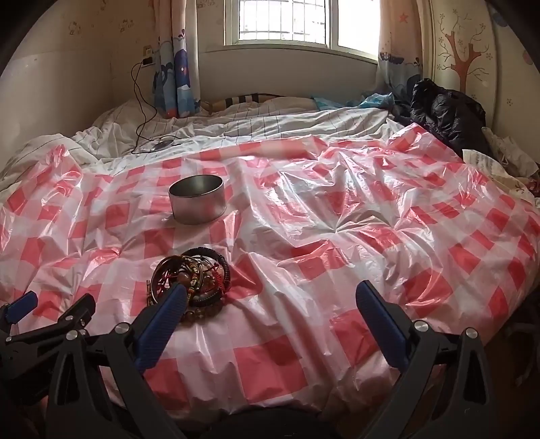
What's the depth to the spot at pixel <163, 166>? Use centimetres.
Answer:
Approximately 50.2 centimetres.
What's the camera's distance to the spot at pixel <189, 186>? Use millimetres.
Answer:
Depth: 365 millimetres.
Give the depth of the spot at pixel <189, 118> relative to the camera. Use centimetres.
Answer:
85.3 centimetres.
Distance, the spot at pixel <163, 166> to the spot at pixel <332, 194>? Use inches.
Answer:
It comes to 17.5 inches.
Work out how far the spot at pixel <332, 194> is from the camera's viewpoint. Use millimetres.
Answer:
About 364 millimetres.
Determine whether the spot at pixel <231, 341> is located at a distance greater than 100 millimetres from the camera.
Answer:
yes
